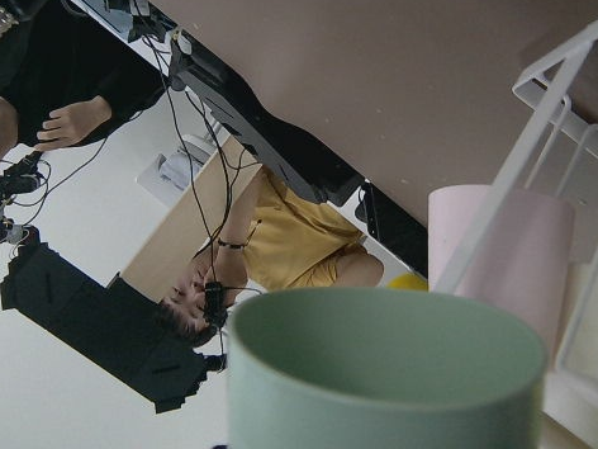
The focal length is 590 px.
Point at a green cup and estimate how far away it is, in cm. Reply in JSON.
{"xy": [337, 367], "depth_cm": 16.7}
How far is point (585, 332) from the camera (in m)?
0.288
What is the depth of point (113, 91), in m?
1.448
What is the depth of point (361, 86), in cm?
49.9
